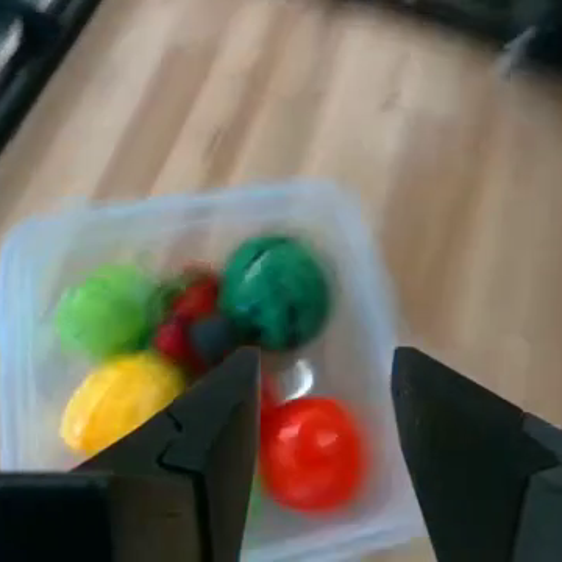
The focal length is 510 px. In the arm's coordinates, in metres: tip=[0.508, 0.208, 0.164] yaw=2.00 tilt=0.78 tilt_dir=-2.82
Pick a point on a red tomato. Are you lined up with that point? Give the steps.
Red tomato: pixel (311, 453)
Going straight down, the gripper lands at: (284, 444)
Error right in the image ≈ 0.013 m
Error up in the image ≈ -0.004 m
Image right, in the arm's axes = (cos(yaw), sin(yaw)) = (cos(2.00), sin(2.00)) = (-0.416, 0.909)
Image up, in the arm's axes = (-sin(yaw), cos(yaw)) = (-0.909, -0.416)
Move = error right × image right + error up × image up = 0.013 × (-0.416, 0.909) + (-0.004) × (-0.909, -0.416) = (-0.002, 0.013) m
Target = tip + move = (0.508, 0.208) + (-0.002, 0.013) = (0.506, 0.221) m
Distance to move = √((-0.002)² + 0.013²) = 0.013 m
Lined up (within 0.02 m)? 0.013 < 0.02, so yes
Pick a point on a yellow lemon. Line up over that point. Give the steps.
Yellow lemon: pixel (135, 384)
Going straight down, the gripper lands at: (284, 444)
Error right in the image ≈ -0.068 m
Error up in the image ≈ 0.025 m
Image right, in the arm's axes = (cos(yaw), sin(yaw)) = (cos(2.00), sin(2.00)) = (-0.416, 0.909)
Image up, in the arm's axes = (-sin(yaw), cos(yaw)) = (-0.909, -0.416)
Move = error right × image right + error up × image up = -0.068 × (-0.416, 0.909) + 0.025 × (-0.909, -0.416) = (0.006, -0.072) m
Target = tip + move = (0.508, 0.208) + (0.006, -0.072) = (0.514, 0.136) m
Distance to move = √(0.006² + (-0.072)²) = 0.072 m
Already lined up (within 0.02 m)? 0.072 ≥ 0.02, so no
